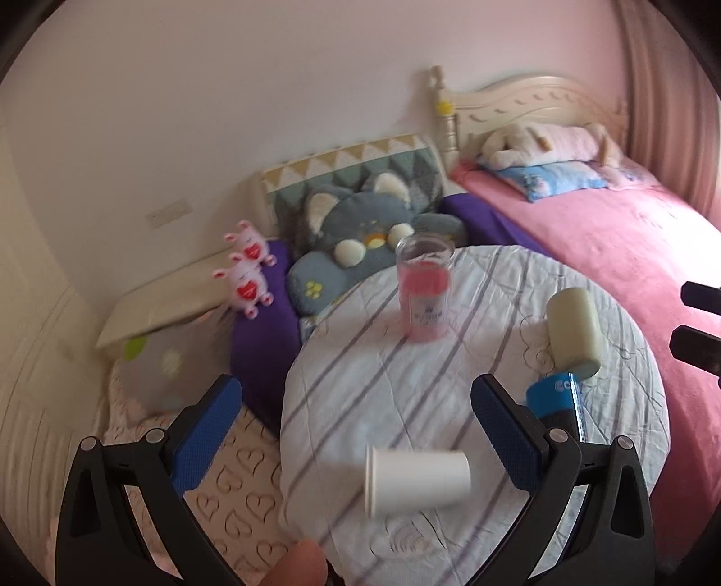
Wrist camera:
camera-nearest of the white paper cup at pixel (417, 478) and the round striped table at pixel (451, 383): The white paper cup.
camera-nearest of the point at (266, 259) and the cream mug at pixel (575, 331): The cream mug at pixel (575, 331).
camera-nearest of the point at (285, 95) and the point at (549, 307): The point at (549, 307).
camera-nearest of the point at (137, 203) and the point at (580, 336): The point at (580, 336).
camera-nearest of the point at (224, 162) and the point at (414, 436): The point at (414, 436).
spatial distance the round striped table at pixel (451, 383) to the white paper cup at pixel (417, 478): 14.1 centimetres.
